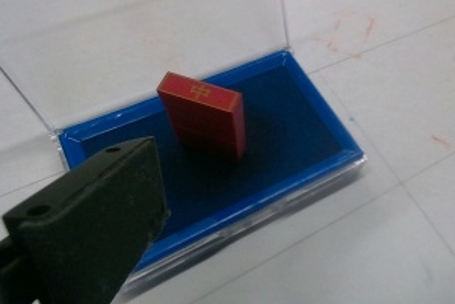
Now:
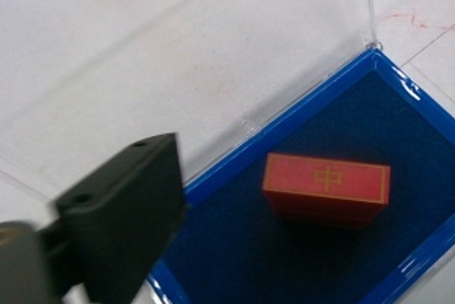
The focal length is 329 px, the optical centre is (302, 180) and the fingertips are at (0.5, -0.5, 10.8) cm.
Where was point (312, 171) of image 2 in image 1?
[191, 86]
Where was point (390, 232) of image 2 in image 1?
[259, 170]
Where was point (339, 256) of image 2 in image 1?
[216, 178]
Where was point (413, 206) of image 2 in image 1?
[281, 157]
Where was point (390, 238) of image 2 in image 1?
[257, 174]
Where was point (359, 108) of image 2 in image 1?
[264, 87]
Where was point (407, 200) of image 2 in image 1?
[278, 151]
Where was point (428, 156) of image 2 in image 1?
[303, 127]
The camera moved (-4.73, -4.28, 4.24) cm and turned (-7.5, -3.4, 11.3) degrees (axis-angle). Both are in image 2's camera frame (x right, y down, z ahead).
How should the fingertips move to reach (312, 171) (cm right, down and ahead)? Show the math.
Same point in image 1: (191, 86)
Lens distortion: small
Without the rotation = (191, 86) rotated by (7.5, 3.4, -11.3) degrees = (187, 63)
Parallax in x = 187 − 312 = -125 px
Pixels from centre = 187 − 302 = -115 px
Depth = (focal length × move right − pixels from centre × move ahead) ÷ parallax = (329 × (-4.73) − (-115) × 4.24) ÷ (-125) = (-1556.17 − (-487.6)) ÷ (-125) = -1068.57 ÷ (-125) = 8.5 cm
Right of the camera = (x − centre x) × depth ÷ focal length = (312 − 302) × 8.5 ÷ 329 = 0.3 cm
Down from the camera = (y − centre y) × depth ÷ focal length = (171 − 180) × 8.5 ÷ 329 = -0.2 cm
Offset = (right, down, depth) − fingertips = (0.3, -0.2, 8.5) − (0.5, -0.5, 10.8) = (-0.2, 0.3, -2.3) cm
Between the fingers? yes
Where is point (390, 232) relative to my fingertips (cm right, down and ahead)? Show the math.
Same point in image 1: (259, 170)
Lens distortion: small
Without the rotation = (259, 170) rotated by (7.5, 3.4, -11.3) degrees = (273, 134)
Parallax in x = 273 − 390 = -117 px
Pixels from centre = 273 − 302 = -29 px
Depth = (focal length × move right − pixels from centre × move ahead) ÷ parallax = (329 × (-4.73) − (-29) × 4.24) ÷ (-117) = (-1556.17 − (-122.96)) ÷ (-117) = -1433.21 ÷ (-117) = 12.2 cm
Right of the camera = (x − centre x) × depth ÷ focal length = (390 − 302) × 12.2 ÷ 329 = 3.3 cm
Down from the camera = (y − centre y) × depth ÷ focal length = (232 − 180) × 12.2 ÷ 329 = 1.9 cm
Offset = (right, down, depth) − fingertips = (3.3, 1.9, 12.2) − (0.5, -0.5, 10.8) = (2.8, 2.4, 1.4) cm
Between the fingers? no
